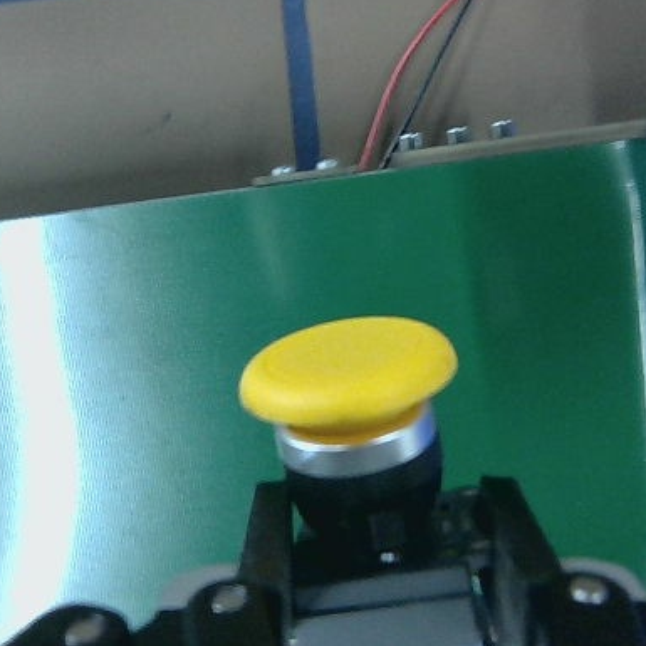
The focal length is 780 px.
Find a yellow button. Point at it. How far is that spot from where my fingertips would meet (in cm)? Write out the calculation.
Where the fingertips would meet: at (384, 527), depth: about 16.0 cm
Yellow button: at (341, 380), depth: about 15.5 cm
Ahead = object depth - fingertip depth = 15.5 - 16.0 = -0.5 cm
Right of the fingertips: about -0.9 cm
Down from the fingertips: about -3.1 cm
Distance = sqrt(ahead^2 + right^2 + down^2) = sqrt((-0.5)^2 + (-0.9)^2 + (-3.1)^2) = 3.3 cm
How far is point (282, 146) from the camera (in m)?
0.321
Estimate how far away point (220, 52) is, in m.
0.320
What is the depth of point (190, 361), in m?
0.254
